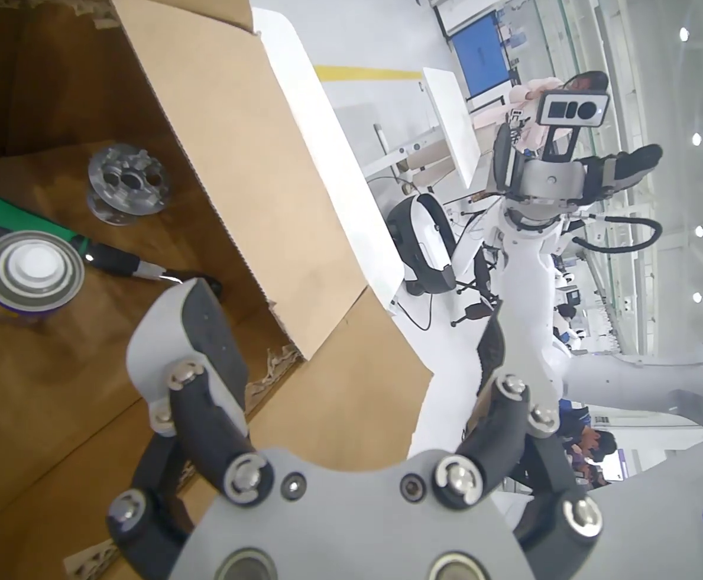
1. what is distance of the spot at pixel (362,73) to the camera
It's roughly 2.28 m from the lens.
2. How much distance lies between the spot at pixel (386,174) and the spot at pixel (330,240), point to point?
~2.20 m
3. Tell me if the spot at pixel (470,398) is farther away than the spot at pixel (498,410).
yes
4. What is the distance between the camera and the spot at pixel (502,29)?
The depth is 4.83 m.
5. From the spot at pixel (466,355), how far is the spot at pixel (502,29)?
Around 6.03 m, point to point.
6. Depth estimate for the spot at pixel (466,355), please.
Close to 2.95 m.
7. Is the spot at pixel (330,240) at a shallower depth than the spot at pixel (386,174)?
yes
